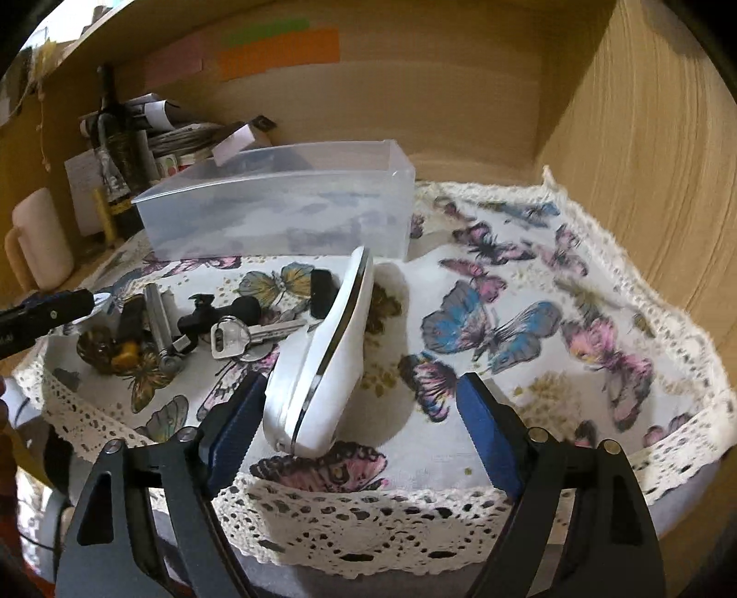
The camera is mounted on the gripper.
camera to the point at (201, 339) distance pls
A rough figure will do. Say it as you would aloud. sixteen centimetres
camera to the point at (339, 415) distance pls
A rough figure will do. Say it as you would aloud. ten centimetres
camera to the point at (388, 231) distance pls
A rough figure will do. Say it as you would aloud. twenty-one centimetres
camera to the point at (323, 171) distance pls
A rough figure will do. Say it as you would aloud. eighteen centimetres
